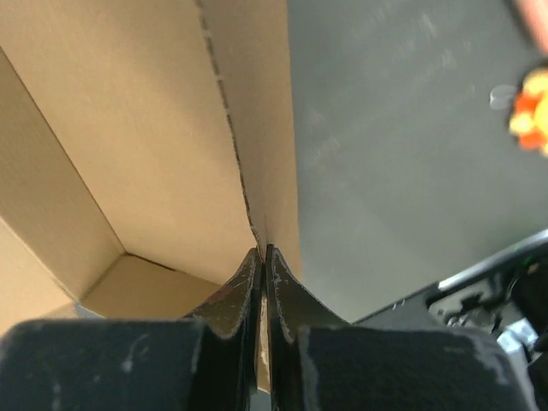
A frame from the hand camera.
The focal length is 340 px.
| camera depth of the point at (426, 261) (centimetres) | 32.0 |
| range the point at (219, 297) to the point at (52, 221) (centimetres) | 22.2 |
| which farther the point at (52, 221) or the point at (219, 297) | point at (52, 221) |
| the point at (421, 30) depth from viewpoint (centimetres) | 22.7 |
